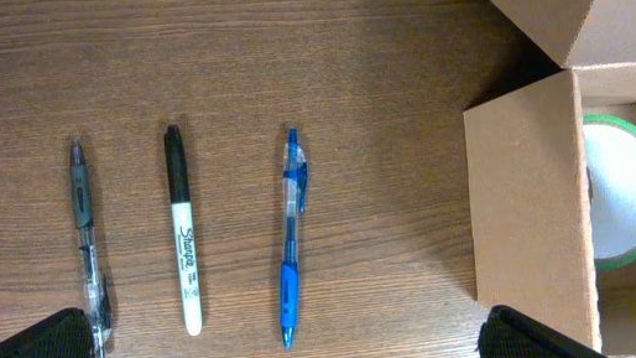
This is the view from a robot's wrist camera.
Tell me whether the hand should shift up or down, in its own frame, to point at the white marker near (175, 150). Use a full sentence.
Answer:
In the end effector's frame, the vertical direction toward the white marker near (175, 150) is down.
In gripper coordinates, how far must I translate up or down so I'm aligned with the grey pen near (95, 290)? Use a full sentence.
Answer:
The up/down offset of the grey pen near (95, 290) from the tool axis, in the gripper frame, is 10.2 cm down.
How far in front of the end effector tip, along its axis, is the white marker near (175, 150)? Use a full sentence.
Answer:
Along where the gripper points, the separation between its tips and the white marker near (175, 150) is 17.3 cm.
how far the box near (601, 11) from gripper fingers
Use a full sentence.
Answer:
From the end effector fingertips to the box near (601, 11) it is 20.0 cm.
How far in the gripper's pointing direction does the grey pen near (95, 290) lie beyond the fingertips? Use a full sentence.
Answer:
In the pointing direction, the distance still to close between the jaws and the grey pen near (95, 290) is 13.3 cm.
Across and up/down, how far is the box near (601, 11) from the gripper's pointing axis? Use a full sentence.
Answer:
Aligning the claw with the box near (601, 11) in the gripper frame takes 14.1 cm to the right and 6.4 cm up.
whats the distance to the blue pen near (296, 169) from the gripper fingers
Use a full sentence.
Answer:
From the end effector fingertips to the blue pen near (296, 169) it is 17.6 cm.
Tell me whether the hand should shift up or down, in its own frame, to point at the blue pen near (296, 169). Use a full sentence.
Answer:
In the tool frame, the vertical direction toward the blue pen near (296, 169) is down.
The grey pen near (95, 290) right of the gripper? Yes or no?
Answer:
no
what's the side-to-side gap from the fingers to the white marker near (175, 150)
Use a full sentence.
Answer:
The lateral shift required before the jaws line up with the white marker near (175, 150) is 7.6 cm to the left.
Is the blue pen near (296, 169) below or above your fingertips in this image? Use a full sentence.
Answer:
The blue pen near (296, 169) appears above the fingertips in the image.
